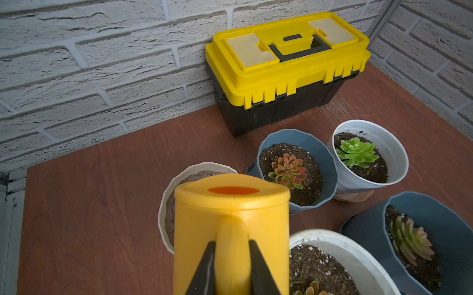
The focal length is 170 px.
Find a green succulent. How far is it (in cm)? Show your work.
Pixel: (357, 153)
Edges: (356, 165), (359, 138)
Size in the image = sqrt((359 - 356)^2 + (165 - 138)^2) = 27 px
Physical size ≈ 5.0 cm
Depth = focal length * physical size / size in the image = 170 * 5.0 / 27 = 31.5 cm
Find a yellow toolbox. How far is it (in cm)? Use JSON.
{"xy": [279, 66], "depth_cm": 32.3}
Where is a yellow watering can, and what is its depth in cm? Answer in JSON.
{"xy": [248, 265], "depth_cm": 6.0}
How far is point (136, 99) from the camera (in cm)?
42.3
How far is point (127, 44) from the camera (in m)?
0.329
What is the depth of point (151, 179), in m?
0.398
